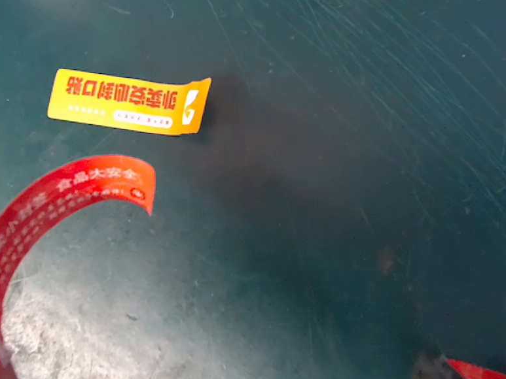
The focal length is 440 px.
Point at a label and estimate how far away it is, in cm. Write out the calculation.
Pixel: (113, 102)
Opposite edges: (50, 98), (204, 107)
Size in the image = sqrt((204 - 50)^2 + (107 - 98)^2) = 154 px
Physical size ≈ 7.0 cm
Distance = focal length * physical size / size in the image = 440 * 7.0 / 154 = 20.0 cm
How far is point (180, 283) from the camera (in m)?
0.179
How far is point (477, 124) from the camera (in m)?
0.176
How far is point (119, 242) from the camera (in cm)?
18.4
